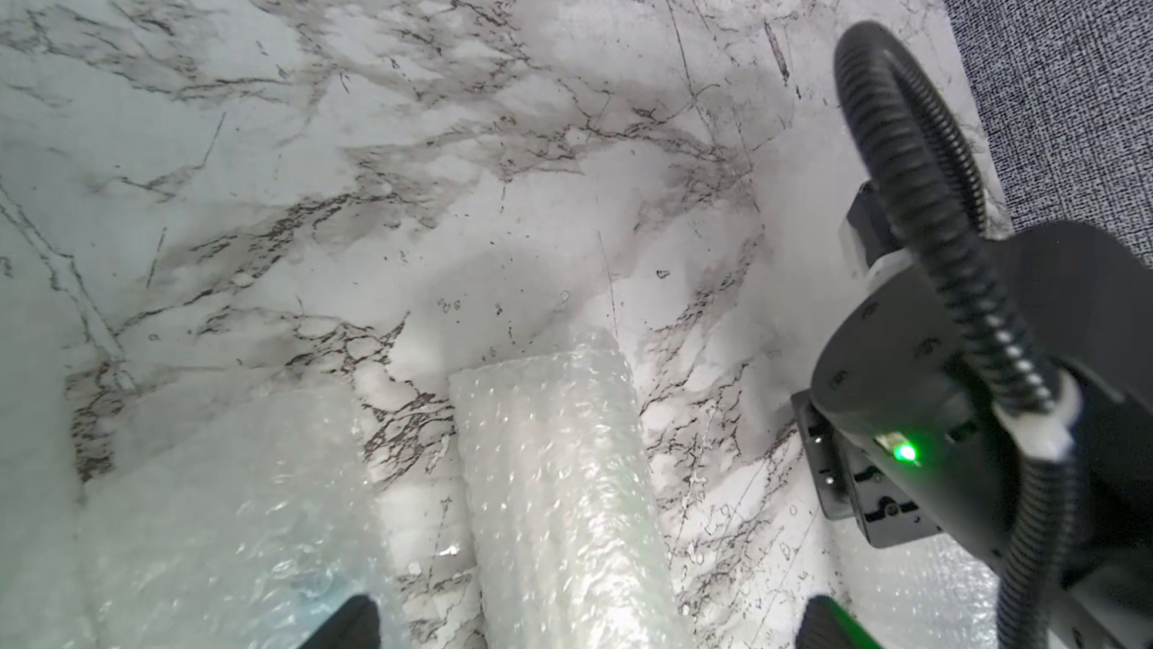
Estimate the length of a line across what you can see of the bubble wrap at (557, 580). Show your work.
Real size ≈ 6.6 cm
Edge pixels: (483, 595), (666, 558)
Apparent size = √((666 − 483)² + (595 − 558)²) = 187 px
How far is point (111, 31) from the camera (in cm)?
18.7
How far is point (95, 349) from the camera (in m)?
0.170
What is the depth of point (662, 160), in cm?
30.3
